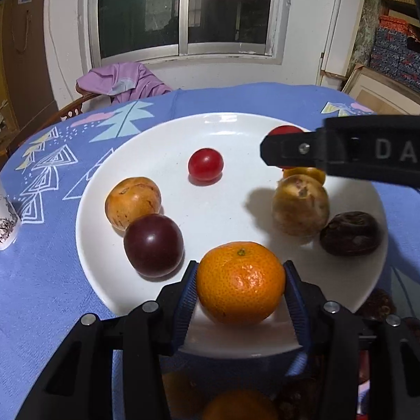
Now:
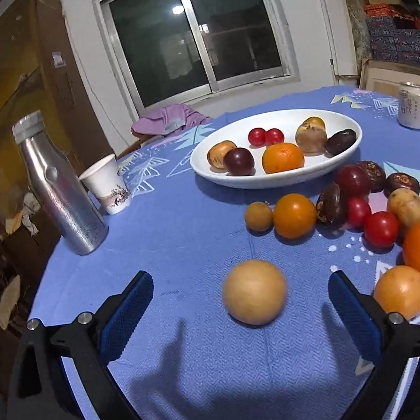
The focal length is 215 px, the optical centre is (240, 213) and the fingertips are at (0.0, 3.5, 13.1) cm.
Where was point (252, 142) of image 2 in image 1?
[194, 175]
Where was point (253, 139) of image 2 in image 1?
[198, 170]
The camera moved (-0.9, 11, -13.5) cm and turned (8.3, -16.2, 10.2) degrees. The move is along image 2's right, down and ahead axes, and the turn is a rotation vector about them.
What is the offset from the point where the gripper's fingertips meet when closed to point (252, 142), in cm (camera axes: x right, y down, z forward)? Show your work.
In image 1: (194, 175)
Lens distortion: small
Without the rotation = (194, 175) rotated by (-8.3, 16.2, -10.2) degrees = (252, 210)
Disparity in y = 210 - 142 = 68 px
Pixels from centre = 210 - 213 = -3 px
Depth = (focal length · move down - pixels from centre · move ahead) / disparity = (215 · 11 - (-3) · (-13.5)) / 68 = (2365 - 40.5) / 68 = 2324.5 / 68 = 34.2 cm
Right of the camera ≈ 2.1 cm
Down from the camera ≈ -11.7 cm
Offset = (right, down, depth) - fingertips = (2.1, -11.7, 34.2) - (0.0, 3.5, 13.1) = (2.1, -15.2, 21.1) cm
Would the fingertips close on that exact spot? no
